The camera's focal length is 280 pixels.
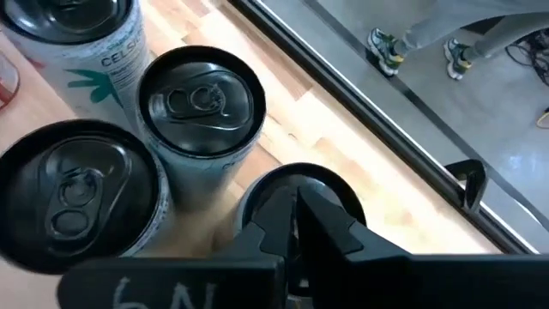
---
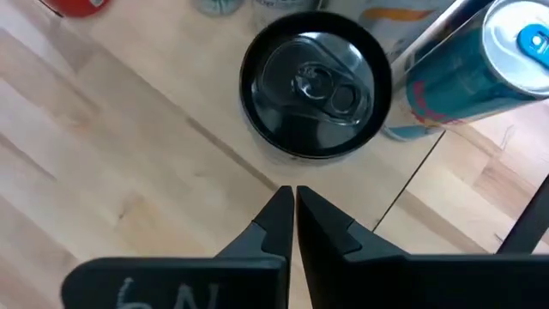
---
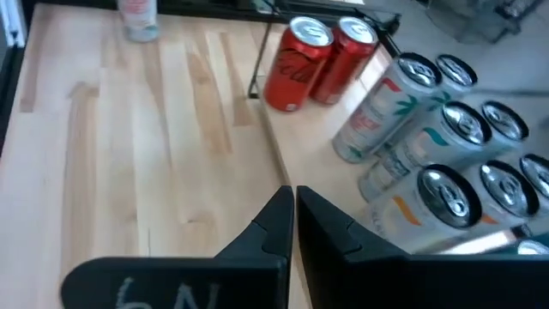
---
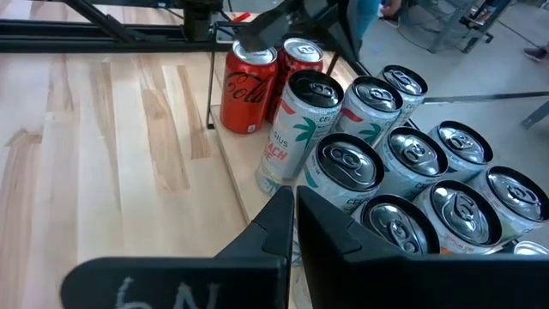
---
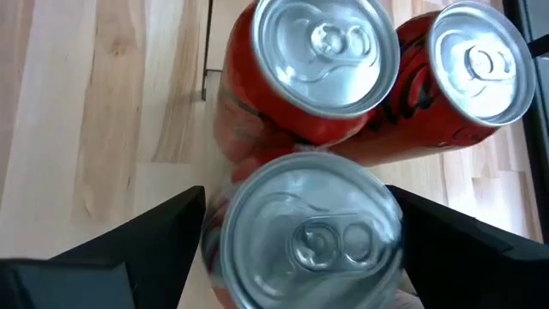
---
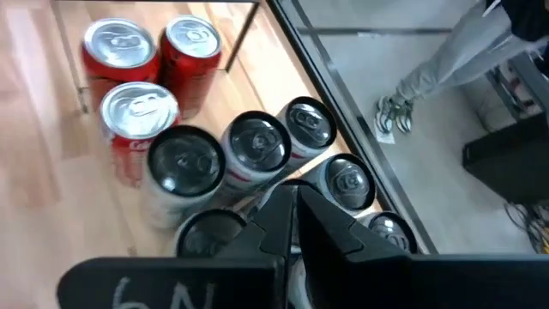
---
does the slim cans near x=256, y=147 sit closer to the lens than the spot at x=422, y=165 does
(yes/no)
yes
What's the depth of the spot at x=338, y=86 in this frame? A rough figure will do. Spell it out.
one thousand nine hundred sixty-eight millimetres
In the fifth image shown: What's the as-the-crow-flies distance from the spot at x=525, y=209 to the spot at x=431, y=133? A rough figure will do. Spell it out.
three hundred twenty-four millimetres
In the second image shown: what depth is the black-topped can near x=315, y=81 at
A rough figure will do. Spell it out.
one hundred eighty-four millimetres
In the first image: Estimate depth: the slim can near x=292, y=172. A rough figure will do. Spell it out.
one hundred twenty-one millimetres
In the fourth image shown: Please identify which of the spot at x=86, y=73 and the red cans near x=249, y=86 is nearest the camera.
the red cans near x=249, y=86
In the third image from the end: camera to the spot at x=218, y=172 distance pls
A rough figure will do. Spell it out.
four hundred fifteen millimetres
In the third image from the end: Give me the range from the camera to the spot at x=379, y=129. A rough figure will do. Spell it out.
two hundred sixty-six millimetres
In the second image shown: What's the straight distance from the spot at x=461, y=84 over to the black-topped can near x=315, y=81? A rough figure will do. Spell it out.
eighty-two millimetres
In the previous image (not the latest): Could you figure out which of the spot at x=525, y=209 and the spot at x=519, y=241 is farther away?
the spot at x=525, y=209
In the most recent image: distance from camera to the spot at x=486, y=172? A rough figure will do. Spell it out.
two thousand eighty-nine millimetres
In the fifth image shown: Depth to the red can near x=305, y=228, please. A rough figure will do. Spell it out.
eighty-three millimetres
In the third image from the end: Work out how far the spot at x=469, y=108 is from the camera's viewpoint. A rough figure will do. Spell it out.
two thousand four hundred sixteen millimetres
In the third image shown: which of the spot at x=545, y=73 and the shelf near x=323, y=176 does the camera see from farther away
the spot at x=545, y=73
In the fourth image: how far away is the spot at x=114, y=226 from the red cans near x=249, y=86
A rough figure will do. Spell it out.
two hundred thirty-two millimetres
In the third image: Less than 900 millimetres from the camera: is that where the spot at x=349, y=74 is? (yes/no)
yes
